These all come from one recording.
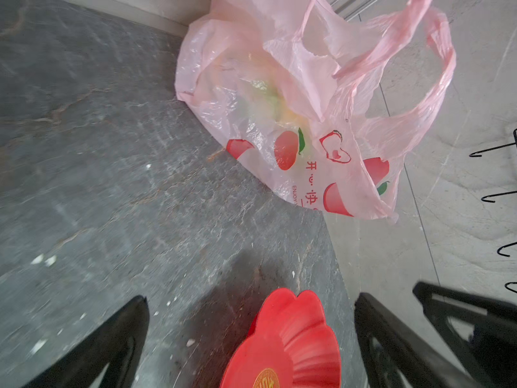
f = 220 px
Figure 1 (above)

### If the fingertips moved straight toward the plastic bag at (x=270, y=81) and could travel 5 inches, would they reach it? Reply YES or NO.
NO

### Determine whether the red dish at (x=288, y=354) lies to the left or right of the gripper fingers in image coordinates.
right

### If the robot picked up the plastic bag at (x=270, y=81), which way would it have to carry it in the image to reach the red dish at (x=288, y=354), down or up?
down

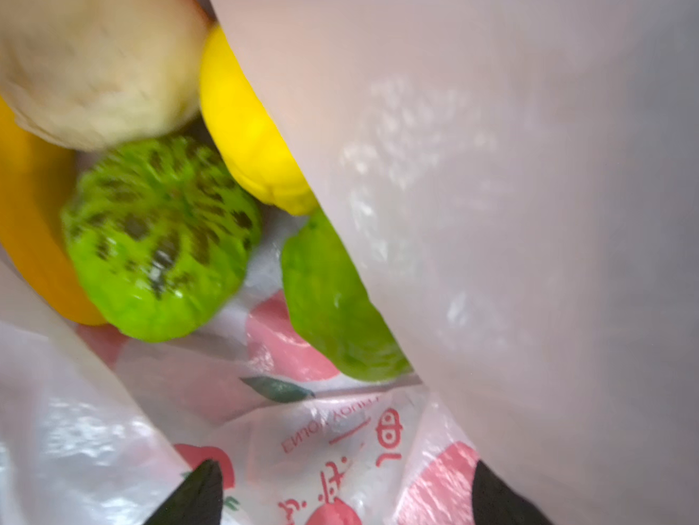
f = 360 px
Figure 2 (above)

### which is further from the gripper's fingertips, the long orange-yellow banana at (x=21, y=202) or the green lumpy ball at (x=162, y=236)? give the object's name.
the long orange-yellow banana

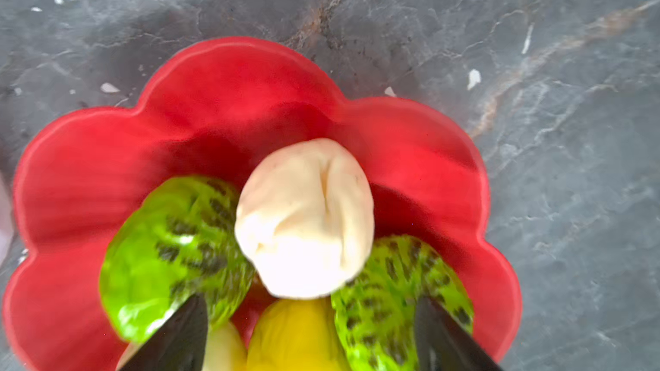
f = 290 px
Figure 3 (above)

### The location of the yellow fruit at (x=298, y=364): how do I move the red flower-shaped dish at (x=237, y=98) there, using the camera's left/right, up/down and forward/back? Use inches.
right: 1.1 inches; down: 4.8 inches; forward: 0.1 inches

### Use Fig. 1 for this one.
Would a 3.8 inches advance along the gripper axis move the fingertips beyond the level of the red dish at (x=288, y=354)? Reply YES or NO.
NO

